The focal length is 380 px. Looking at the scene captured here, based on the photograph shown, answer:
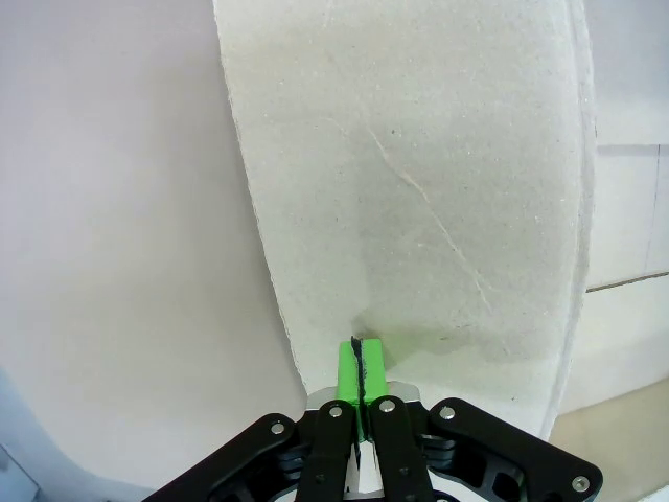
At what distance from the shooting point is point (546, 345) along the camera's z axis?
5.22 inches

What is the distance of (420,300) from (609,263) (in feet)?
0.524

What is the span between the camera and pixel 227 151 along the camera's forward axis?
0.190 meters

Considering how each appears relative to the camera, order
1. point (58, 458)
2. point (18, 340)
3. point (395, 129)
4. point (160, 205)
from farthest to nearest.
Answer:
point (58, 458) > point (18, 340) > point (160, 205) > point (395, 129)

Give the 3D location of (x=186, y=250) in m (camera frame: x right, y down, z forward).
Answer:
(-0.087, -0.003, 0.216)

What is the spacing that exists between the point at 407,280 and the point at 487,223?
36 millimetres

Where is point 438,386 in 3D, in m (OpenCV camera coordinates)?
(0.046, 0.057, 0.154)

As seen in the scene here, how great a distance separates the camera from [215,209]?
0.204 meters

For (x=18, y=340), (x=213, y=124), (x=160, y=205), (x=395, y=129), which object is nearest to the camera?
(x=395, y=129)

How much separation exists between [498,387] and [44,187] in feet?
0.964

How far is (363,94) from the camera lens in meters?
0.114

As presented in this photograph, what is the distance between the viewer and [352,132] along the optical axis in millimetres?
120

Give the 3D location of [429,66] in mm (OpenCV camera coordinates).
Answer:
(30, -59, 105)

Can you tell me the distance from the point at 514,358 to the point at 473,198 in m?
0.070

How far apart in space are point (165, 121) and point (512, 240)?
17.9cm

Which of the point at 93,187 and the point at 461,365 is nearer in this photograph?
the point at 461,365

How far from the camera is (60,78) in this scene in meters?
0.172

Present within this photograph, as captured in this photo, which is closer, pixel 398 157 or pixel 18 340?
pixel 398 157

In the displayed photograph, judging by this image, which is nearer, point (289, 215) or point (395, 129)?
point (395, 129)

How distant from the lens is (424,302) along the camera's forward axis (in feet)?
0.457

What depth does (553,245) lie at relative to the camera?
117mm

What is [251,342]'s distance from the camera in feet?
0.792
